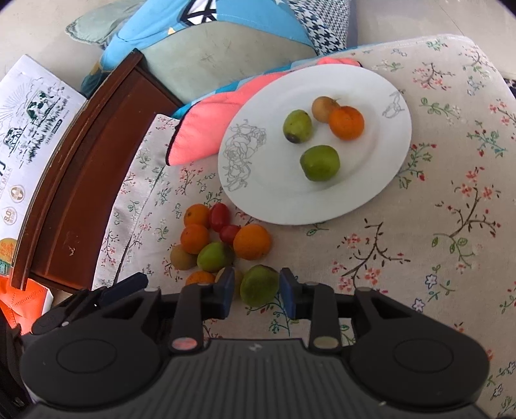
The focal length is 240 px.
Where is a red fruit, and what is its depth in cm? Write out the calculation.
Position in the image: (219, 213)
Opposite edges: (209, 224), (228, 208)
Size in the image = sqrt((228 - 209)**2 + (224 - 208)**2) = 25 px
Actual size ~ 2.4 cm
Depth = focal length * actual size / size in the image = 240 * 2.4 / 25 = 23.0 cm
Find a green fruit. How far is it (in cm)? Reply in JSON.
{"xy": [319, 162], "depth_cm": 17.9}
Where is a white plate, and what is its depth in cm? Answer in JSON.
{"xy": [260, 172], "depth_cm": 24.0}
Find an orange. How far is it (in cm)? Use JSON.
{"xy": [346, 121], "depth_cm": 18.1}
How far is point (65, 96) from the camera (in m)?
0.313
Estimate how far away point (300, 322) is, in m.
0.165
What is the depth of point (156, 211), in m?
0.337
